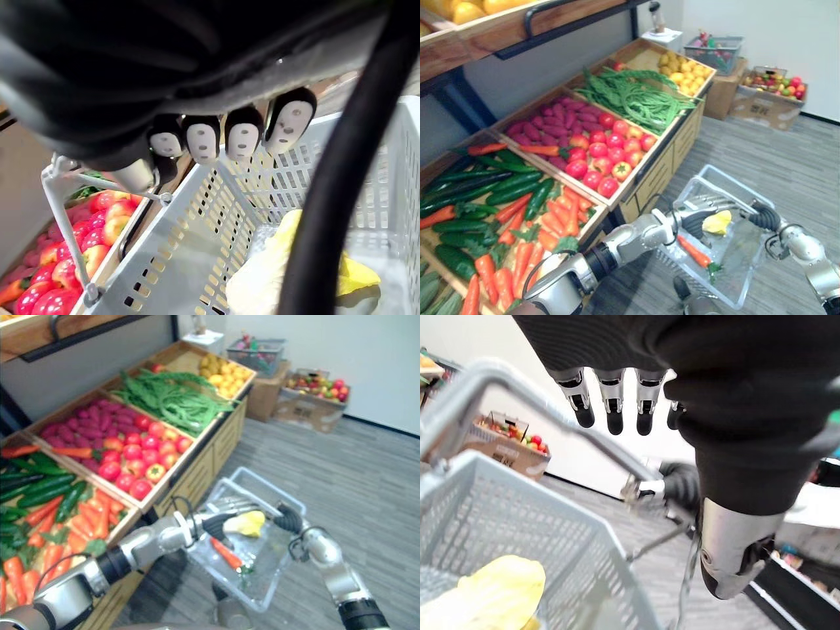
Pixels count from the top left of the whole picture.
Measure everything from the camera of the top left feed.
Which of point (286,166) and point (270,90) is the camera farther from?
point (286,166)
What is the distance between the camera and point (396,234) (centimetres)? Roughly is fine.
about 24cm
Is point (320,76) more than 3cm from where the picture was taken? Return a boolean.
true
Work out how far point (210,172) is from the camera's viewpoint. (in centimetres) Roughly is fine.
about 30cm
